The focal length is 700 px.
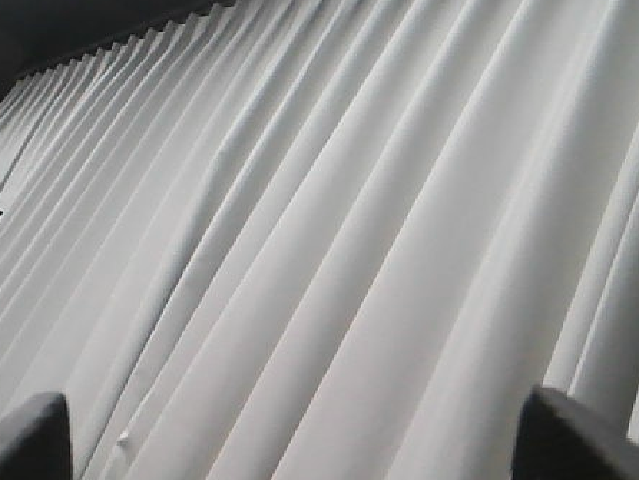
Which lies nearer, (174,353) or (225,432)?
(225,432)

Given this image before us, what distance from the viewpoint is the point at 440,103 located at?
3.849 ft

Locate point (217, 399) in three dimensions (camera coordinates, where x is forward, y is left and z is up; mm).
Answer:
(1158, 170, -264)

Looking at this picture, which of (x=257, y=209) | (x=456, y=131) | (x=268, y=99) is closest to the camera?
(x=456, y=131)

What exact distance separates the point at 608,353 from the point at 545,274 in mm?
133

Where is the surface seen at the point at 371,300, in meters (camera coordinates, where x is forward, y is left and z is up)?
(0.995, -0.074, -0.085)

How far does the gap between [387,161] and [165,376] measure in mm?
600

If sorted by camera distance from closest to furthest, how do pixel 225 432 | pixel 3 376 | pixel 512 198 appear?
pixel 512 198, pixel 225 432, pixel 3 376

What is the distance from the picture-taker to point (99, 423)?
140.1 centimetres

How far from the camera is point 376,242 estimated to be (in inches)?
43.07

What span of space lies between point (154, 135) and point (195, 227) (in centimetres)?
67.2

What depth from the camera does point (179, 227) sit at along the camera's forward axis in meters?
1.59

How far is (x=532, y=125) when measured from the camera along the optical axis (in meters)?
1.03

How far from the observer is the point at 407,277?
0.97m

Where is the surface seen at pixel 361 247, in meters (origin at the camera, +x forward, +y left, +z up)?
(1.088, -0.066, -0.011)

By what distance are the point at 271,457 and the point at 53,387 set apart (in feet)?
2.80

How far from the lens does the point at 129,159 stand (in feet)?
7.08

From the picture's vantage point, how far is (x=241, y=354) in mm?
1173

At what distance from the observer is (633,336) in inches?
29.76

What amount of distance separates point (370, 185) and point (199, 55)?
1.34 metres

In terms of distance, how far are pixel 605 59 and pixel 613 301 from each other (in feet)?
1.20

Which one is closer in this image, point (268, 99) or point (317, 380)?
point (317, 380)

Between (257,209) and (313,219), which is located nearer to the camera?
(313,219)
